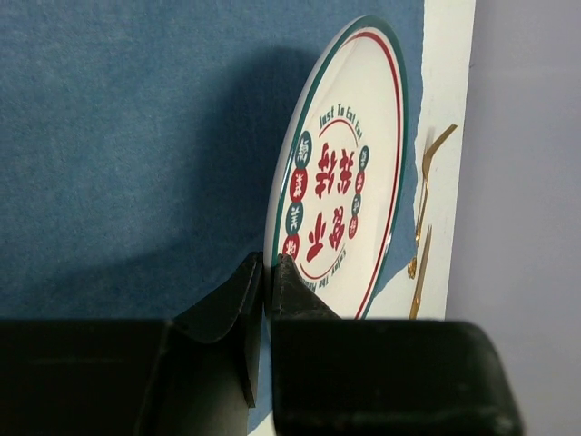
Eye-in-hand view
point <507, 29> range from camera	52.7 cm.
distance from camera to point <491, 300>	67.2 cm.
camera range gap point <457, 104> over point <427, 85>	10.2 cm.
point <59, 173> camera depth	13.2 cm.
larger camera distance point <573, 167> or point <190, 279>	Point <573, 167>.
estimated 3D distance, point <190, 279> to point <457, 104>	48.0 cm.
